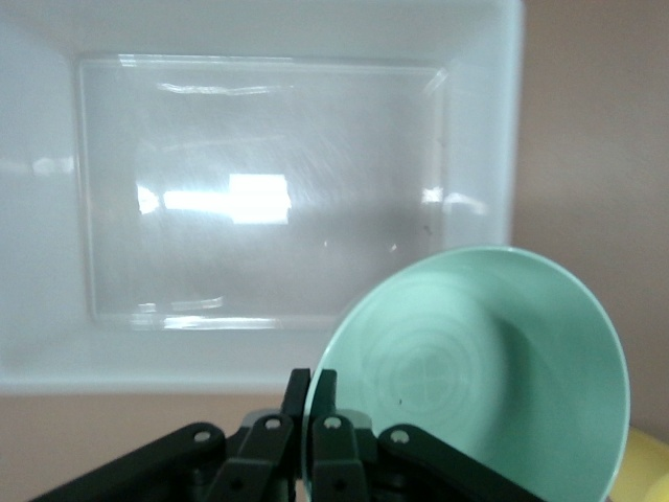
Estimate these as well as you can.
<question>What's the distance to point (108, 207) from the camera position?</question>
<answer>around 32 cm</answer>
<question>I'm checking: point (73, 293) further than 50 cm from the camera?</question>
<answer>no</answer>
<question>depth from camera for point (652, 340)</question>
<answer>around 36 cm</answer>
